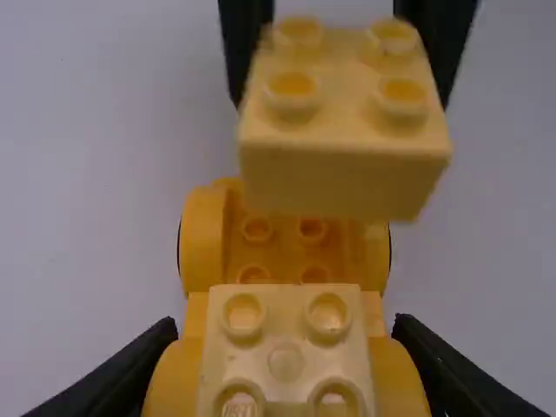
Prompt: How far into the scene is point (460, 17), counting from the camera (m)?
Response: 0.060

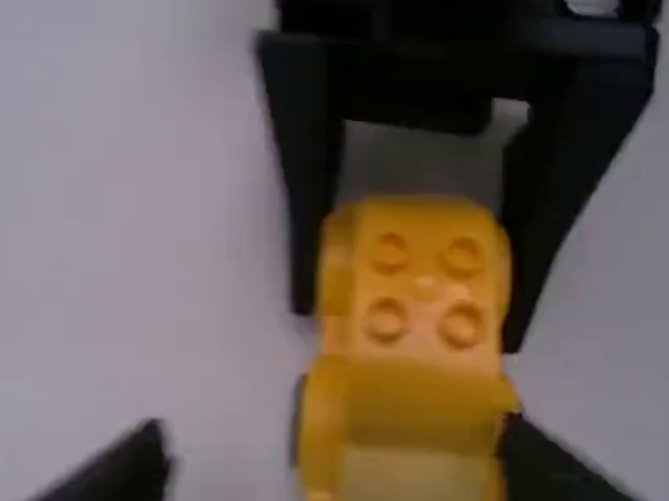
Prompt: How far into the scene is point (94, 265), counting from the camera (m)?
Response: 0.184

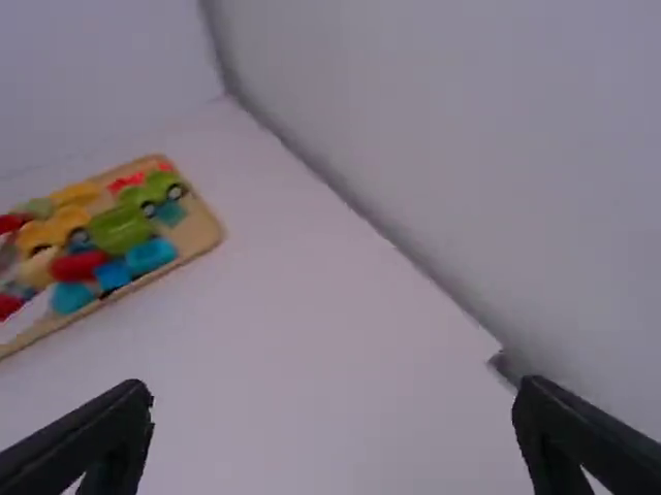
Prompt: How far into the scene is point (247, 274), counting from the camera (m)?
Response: 0.510

